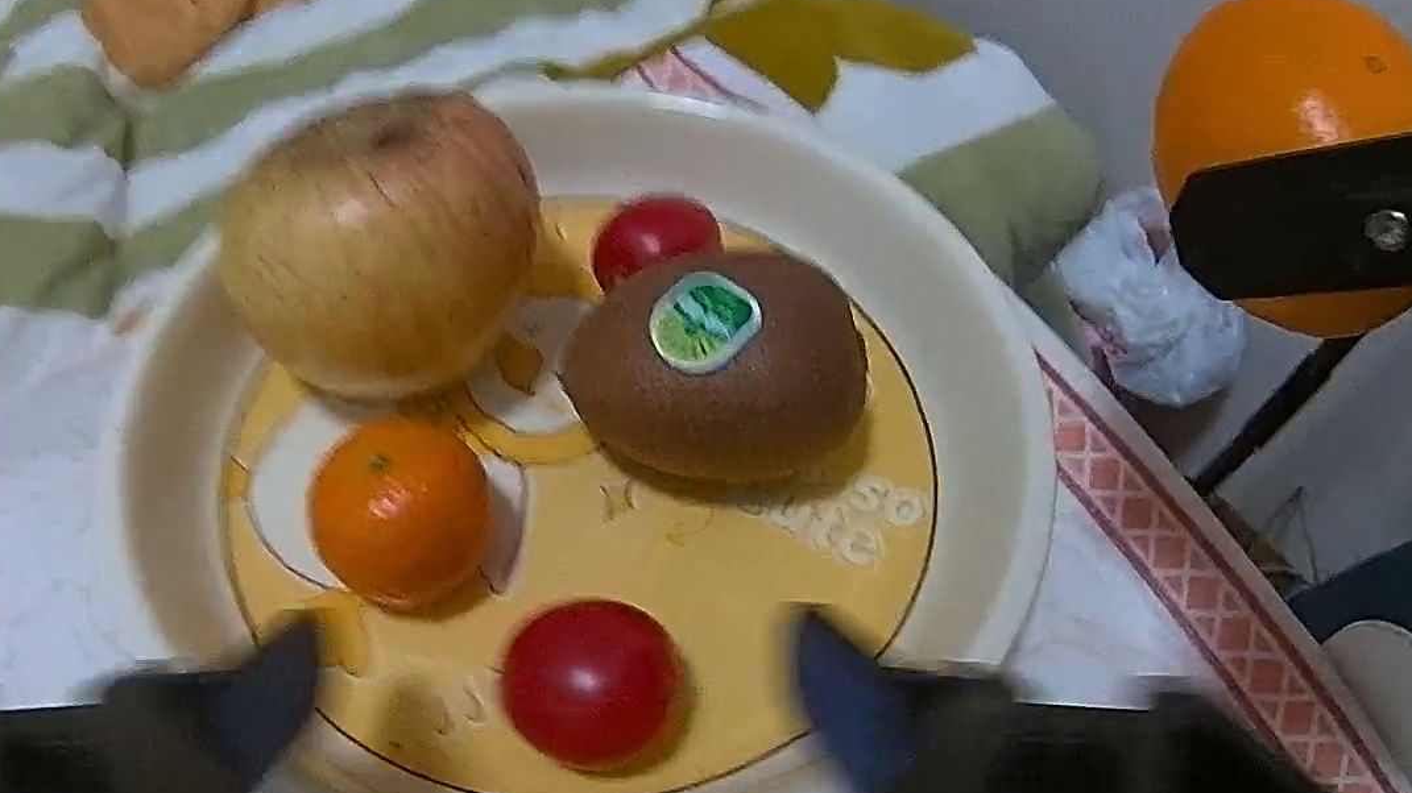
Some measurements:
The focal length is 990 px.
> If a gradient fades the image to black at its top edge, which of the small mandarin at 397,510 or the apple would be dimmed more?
the apple
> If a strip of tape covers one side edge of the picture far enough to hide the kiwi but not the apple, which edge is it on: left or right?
right
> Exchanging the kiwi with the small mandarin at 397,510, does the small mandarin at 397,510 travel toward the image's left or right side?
right
